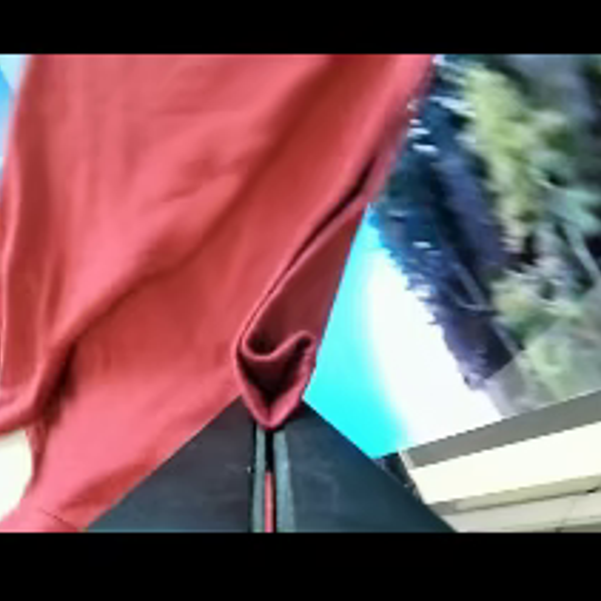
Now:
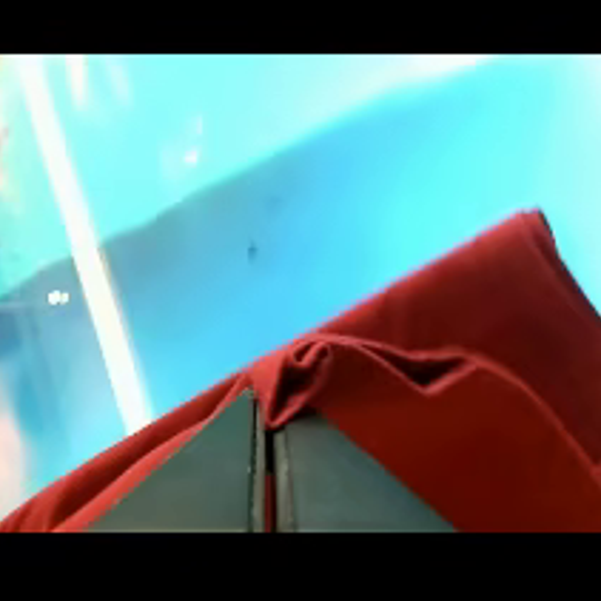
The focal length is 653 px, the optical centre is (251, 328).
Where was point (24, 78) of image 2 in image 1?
out of view
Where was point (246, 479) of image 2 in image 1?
on the gripper
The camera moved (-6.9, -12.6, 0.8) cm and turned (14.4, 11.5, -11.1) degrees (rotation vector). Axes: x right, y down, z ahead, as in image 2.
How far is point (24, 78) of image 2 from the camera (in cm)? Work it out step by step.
Match in image 1: out of view, so can't triangulate
Estimated depth ≈ 43.5 cm
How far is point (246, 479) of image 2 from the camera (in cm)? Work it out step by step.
Match in image 1: it moves with the camera, so can't triangulate
Estimated depth ≈ 11.4 cm
